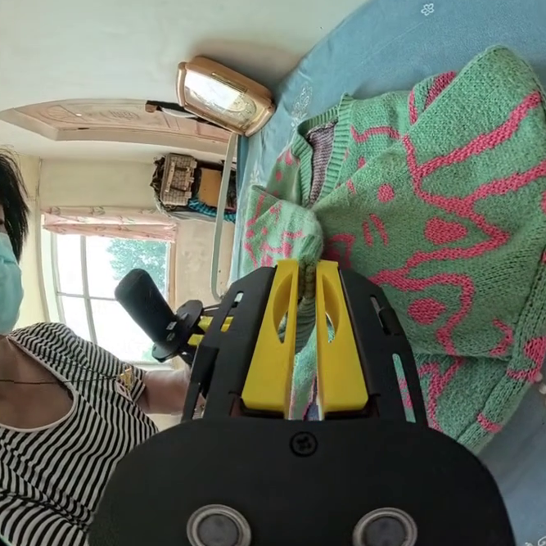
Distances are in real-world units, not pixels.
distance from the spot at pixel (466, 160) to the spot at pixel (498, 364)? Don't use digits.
One hundred forty millimetres

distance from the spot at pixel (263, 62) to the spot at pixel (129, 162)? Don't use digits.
Two thousand five hundred ninety-one millimetres

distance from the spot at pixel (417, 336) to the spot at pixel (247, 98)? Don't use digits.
Seven hundred sixty-nine millimetres

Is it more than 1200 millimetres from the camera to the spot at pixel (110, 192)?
Yes

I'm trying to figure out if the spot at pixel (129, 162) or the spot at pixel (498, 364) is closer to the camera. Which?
The spot at pixel (498, 364)

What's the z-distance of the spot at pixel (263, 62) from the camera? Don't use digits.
Four hundred sixty-seven millimetres

